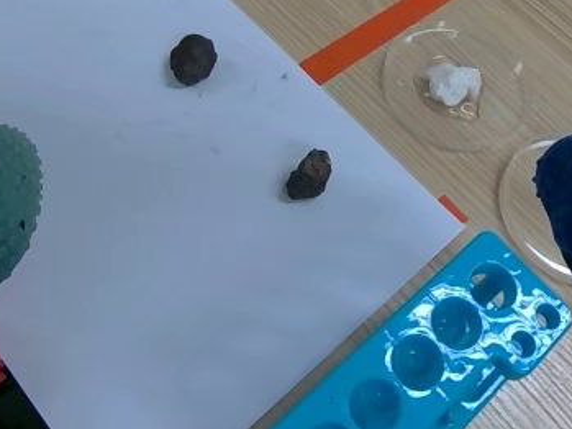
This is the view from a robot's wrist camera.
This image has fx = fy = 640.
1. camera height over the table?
approx. 12.2in
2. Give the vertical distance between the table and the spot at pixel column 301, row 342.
approx. 0.0in
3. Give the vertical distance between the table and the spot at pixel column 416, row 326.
approx. 2.9in
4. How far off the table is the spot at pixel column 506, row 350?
approx. 2.9in
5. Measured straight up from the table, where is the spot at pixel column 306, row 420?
approx. 2.9in
